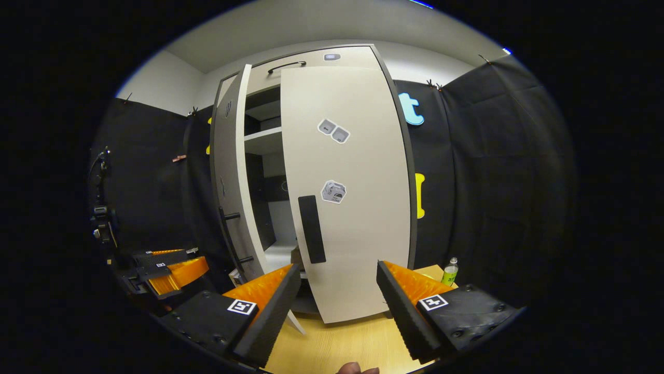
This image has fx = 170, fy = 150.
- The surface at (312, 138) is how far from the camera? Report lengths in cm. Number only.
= 31.8
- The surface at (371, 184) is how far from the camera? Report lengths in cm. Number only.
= 34.2
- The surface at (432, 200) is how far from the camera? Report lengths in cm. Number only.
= 99.5
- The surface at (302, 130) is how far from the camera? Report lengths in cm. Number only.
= 31.3
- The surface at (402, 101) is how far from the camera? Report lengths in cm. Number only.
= 92.0
